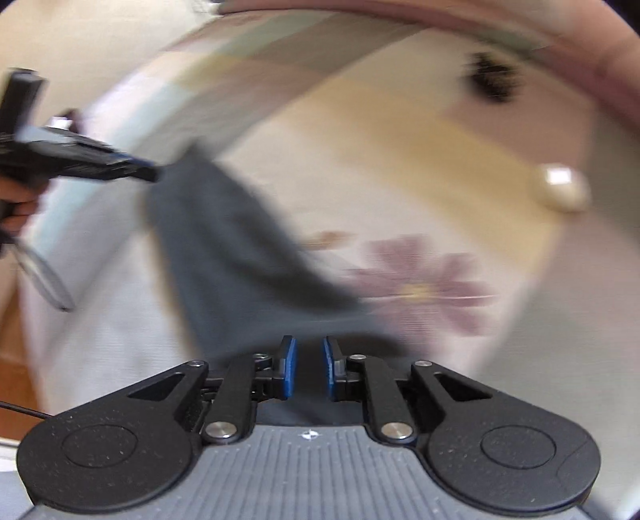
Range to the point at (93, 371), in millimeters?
Roughly 261 millimeters.
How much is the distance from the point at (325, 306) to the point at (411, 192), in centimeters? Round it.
Roughly 13 centimeters.
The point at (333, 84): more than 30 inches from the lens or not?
No.
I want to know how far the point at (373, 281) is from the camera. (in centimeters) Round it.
Roughly 23 centimeters.
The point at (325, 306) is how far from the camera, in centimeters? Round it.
Roughly 23 centimeters.
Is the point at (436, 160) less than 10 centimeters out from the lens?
No.
